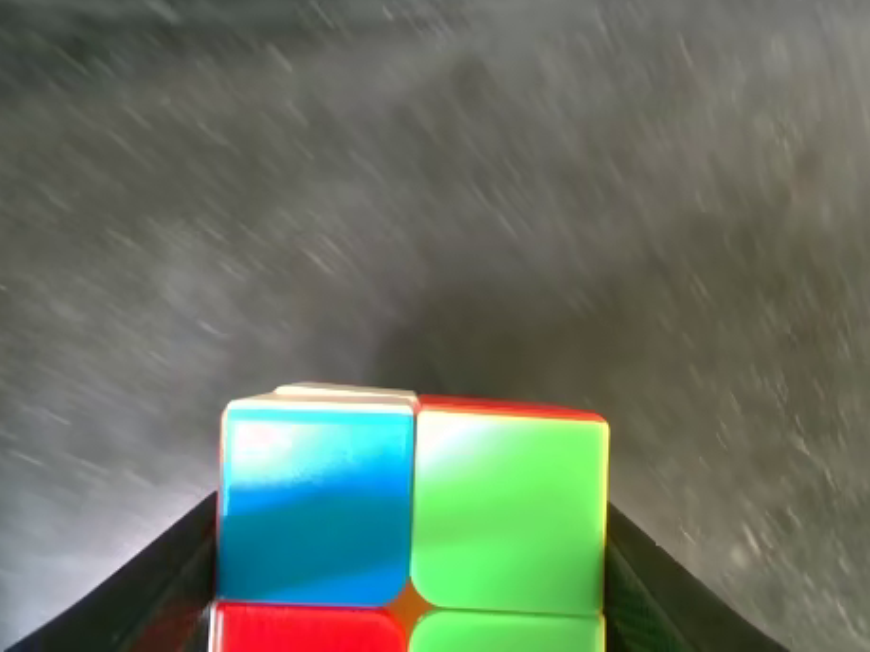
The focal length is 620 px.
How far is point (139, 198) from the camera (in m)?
0.18
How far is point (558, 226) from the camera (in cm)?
17.9
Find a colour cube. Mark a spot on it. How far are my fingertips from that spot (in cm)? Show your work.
Where the fingertips would meet: pixel (411, 507), depth ≈ 9.9 cm
Colour cube: pixel (416, 503), depth ≈ 8.7 cm
Forward = object depth - fingertip depth = 8.7 - 9.9 = -1.2 cm
Right of the fingertips ≈ 0.1 cm
Down from the fingertips ≈ -0.4 cm
Total distance = √(forward² + right² + down²) = √((-1.2)² + 0.1² + (-0.4)²) = 1.3 cm
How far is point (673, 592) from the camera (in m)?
0.07
